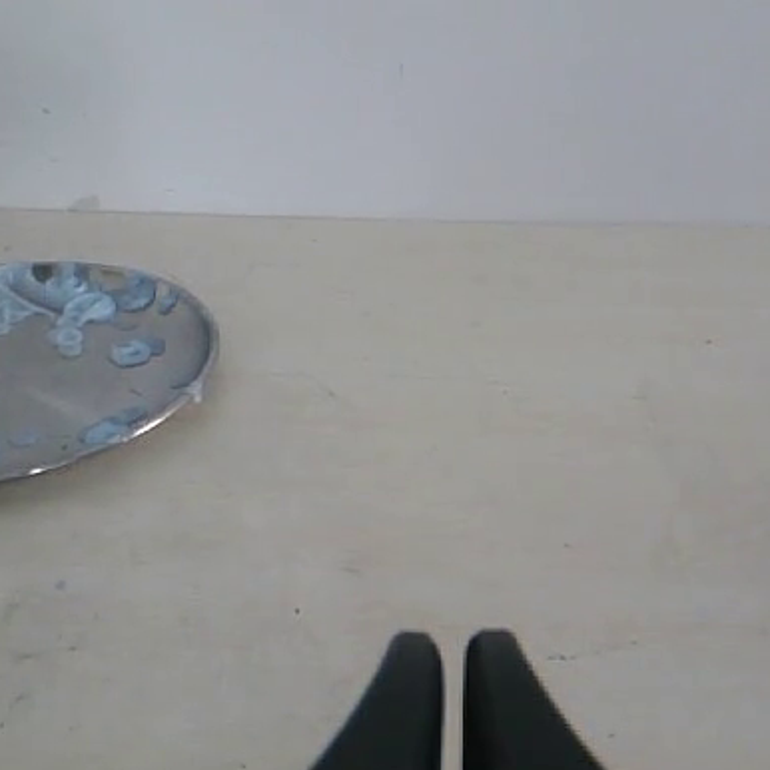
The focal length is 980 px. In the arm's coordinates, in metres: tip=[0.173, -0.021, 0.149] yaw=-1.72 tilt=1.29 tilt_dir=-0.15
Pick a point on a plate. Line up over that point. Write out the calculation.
Plate: pixel (198, 376)
Where the gripper would land: below the image
Offset right in the image: about -0.121 m
Offset up in the image: about 0.314 m
Image right, in the arm's axes = (cos(yaw), sin(yaw)) = (cos(-1.72), sin(-1.72)) = (-0.149, -0.989)
Image up, in the arm's axes = (-sin(yaw), cos(yaw)) = (0.989, -0.149)
Move = offset right * image right + offset up * image up = -0.121 * (-0.149, -0.989) + 0.314 * (0.989, -0.149) = (0.329, 0.073) m
Goal = tip + move = (0.173, -0.021) + (0.329, 0.073) = (0.502, 0.052) m
Length of the move = sqrt(0.329^2 + 0.073^2) = 0.337 m
Lined up to begin with (within 0.02 m)? 0.337 >= 0.02, so no
